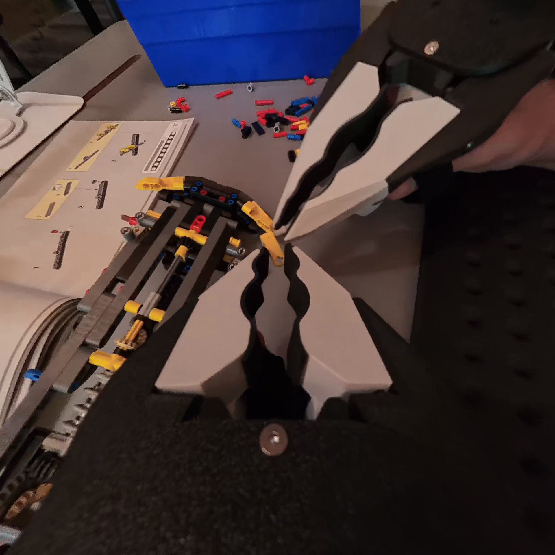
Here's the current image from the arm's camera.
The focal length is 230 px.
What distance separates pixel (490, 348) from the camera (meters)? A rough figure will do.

0.13

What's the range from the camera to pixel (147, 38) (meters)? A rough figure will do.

0.31

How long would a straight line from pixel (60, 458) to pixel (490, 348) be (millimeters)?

231

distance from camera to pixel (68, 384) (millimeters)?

118

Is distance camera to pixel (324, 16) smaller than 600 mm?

yes

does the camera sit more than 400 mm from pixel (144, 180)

no

